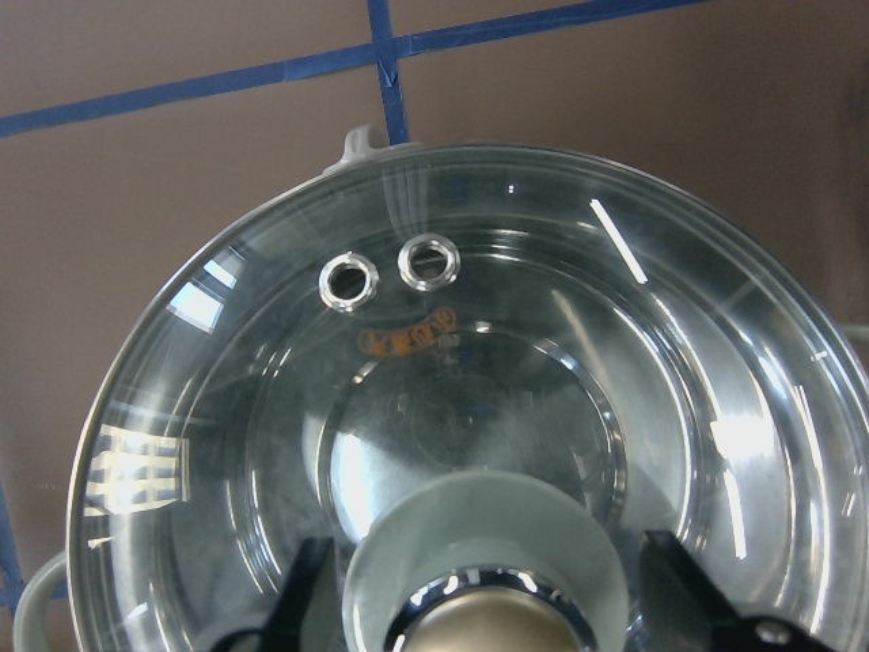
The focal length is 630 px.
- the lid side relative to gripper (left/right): left
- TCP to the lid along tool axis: 95 mm
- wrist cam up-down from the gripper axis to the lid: up: 55 mm
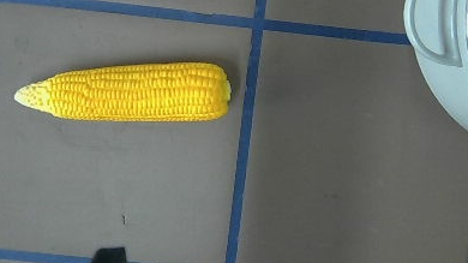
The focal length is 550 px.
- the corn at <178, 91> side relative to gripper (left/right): left
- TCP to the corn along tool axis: 296 mm
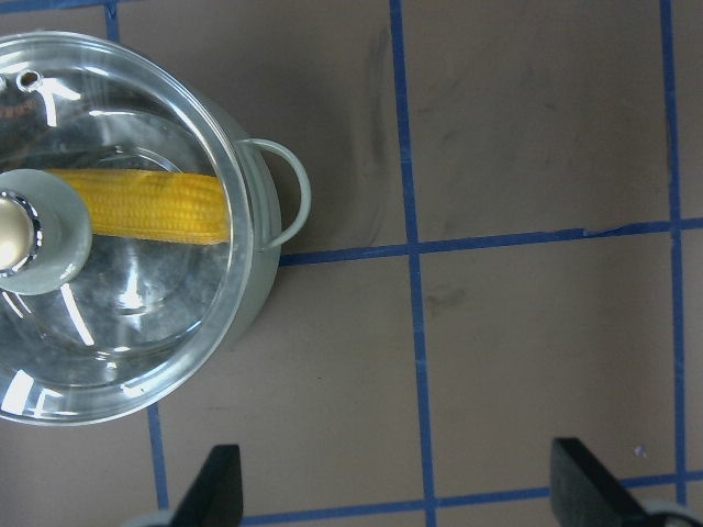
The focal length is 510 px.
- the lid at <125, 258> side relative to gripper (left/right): left
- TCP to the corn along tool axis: 195 mm
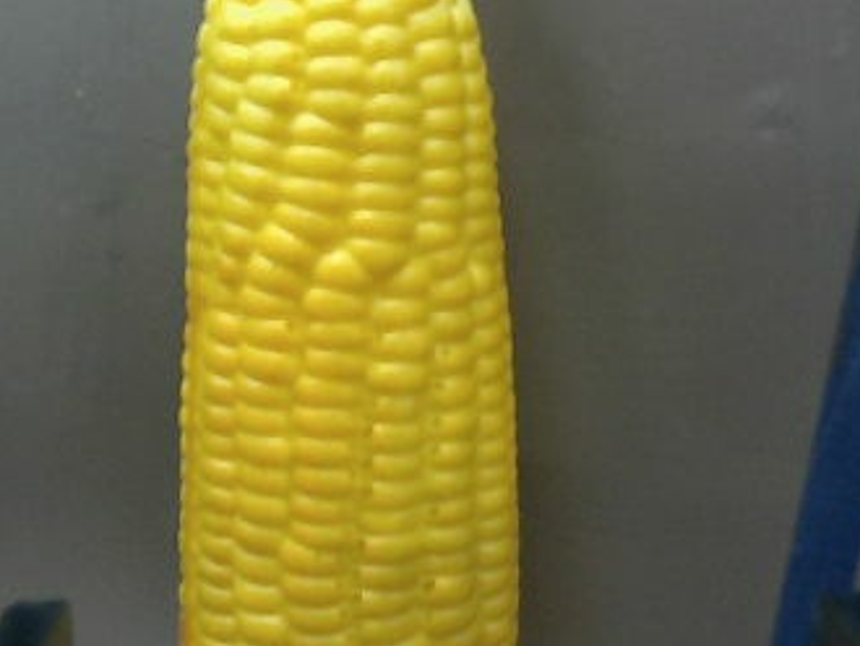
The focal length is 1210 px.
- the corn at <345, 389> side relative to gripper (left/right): left
